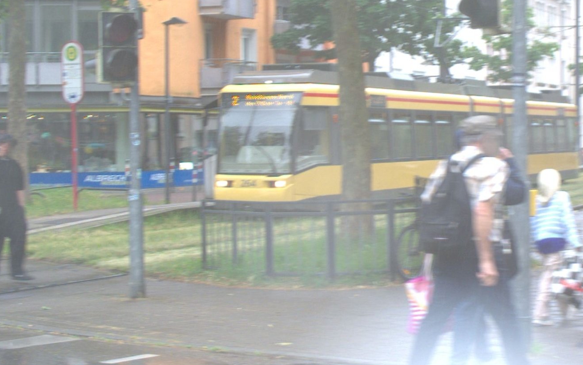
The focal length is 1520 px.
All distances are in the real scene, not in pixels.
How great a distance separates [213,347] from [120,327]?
1.95 metres

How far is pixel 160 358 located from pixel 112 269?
9.40 metres

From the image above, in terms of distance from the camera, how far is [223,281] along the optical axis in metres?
18.4

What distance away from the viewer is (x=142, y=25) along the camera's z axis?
46349 millimetres

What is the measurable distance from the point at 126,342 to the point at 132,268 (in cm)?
772

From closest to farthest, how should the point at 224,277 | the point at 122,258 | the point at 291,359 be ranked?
the point at 291,359 < the point at 224,277 < the point at 122,258

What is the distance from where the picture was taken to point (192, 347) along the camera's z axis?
490 inches

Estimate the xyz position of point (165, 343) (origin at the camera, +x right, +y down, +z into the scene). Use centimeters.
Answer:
(-105, 133, 1274)

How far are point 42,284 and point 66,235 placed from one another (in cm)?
906

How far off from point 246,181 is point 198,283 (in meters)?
13.9

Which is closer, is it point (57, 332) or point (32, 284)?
point (57, 332)

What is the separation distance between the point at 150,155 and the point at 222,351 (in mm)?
35857

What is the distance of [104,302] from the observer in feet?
53.0

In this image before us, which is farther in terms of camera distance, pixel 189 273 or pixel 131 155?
pixel 131 155

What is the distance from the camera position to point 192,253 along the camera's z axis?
2315cm

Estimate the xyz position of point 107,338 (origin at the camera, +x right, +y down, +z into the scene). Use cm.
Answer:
(-158, 133, 1313)

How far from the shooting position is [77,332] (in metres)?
13.7

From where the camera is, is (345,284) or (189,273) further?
(189,273)

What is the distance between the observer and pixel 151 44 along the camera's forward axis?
48029 mm

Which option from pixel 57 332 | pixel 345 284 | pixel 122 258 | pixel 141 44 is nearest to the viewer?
pixel 57 332

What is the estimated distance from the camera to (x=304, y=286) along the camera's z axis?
1747 cm

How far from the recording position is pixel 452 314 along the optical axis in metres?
8.79

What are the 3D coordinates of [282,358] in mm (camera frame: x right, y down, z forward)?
(-68, 1349, 11749)
